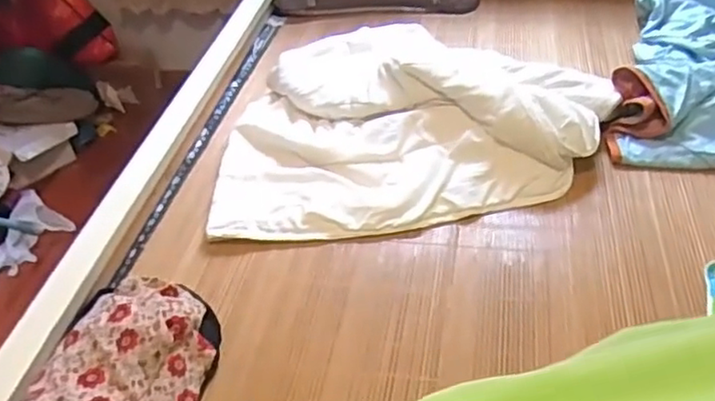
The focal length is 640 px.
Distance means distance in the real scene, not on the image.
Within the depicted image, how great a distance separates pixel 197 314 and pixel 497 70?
0.66 metres

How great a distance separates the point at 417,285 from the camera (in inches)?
37.00

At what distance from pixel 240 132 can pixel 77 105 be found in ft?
3.52

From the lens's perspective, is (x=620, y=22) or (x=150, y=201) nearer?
(x=150, y=201)

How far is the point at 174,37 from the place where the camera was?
2.12 m

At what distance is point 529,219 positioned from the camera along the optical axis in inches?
40.56

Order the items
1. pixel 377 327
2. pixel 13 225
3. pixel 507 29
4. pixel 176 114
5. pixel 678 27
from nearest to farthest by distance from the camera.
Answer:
pixel 377 327 → pixel 176 114 → pixel 678 27 → pixel 507 29 → pixel 13 225

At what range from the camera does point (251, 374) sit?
860 mm

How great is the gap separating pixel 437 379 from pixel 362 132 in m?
0.50

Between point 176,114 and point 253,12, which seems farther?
point 253,12

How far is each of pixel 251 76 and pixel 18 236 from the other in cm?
76.3

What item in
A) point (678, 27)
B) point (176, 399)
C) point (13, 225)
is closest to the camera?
point (176, 399)

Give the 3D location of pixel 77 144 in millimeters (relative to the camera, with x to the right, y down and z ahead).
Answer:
(-832, -166, 1974)

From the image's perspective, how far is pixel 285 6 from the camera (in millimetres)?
1621

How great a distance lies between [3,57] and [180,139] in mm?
942

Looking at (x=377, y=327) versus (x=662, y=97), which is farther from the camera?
(x=662, y=97)

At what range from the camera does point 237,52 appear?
1467mm

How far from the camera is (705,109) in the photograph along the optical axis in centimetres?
113.3

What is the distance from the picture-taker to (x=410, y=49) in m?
1.31

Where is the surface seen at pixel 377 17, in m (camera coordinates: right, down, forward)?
(0.050, -0.449, 1.570)

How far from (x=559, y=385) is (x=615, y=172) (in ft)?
2.95

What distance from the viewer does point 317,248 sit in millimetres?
1009

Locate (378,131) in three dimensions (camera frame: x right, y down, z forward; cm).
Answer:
(3.9, -12.5, 115.2)
